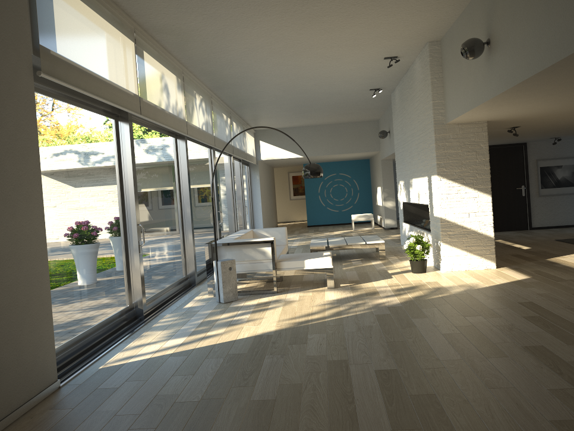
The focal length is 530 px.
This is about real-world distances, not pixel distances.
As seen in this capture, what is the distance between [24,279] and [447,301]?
3.81 meters

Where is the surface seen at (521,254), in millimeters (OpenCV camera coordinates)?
(3593, 600, 8102)

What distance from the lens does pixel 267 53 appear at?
273 inches

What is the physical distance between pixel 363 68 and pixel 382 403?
246 inches

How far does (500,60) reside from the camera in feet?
15.5

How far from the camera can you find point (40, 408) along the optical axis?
317cm

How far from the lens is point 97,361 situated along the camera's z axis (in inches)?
160

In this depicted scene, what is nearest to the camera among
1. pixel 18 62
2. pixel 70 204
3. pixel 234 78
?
pixel 18 62

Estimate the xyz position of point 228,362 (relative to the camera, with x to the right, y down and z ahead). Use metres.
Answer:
(-0.42, 1.05, 3.79)

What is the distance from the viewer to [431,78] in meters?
6.94

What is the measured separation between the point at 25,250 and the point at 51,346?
689 mm

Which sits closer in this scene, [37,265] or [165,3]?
[37,265]

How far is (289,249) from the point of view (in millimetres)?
11336

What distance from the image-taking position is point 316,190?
18.2 m

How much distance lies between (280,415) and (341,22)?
449 centimetres

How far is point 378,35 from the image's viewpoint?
21.2ft

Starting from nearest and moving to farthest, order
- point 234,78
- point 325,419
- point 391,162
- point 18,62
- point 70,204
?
point 325,419 < point 18,62 < point 70,204 < point 234,78 < point 391,162

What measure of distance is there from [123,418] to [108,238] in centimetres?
239

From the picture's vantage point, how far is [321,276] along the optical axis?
7405mm

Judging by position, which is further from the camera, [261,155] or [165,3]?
[261,155]

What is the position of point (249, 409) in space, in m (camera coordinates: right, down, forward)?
(-0.21, 1.07, 2.93)

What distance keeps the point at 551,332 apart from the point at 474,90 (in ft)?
8.90
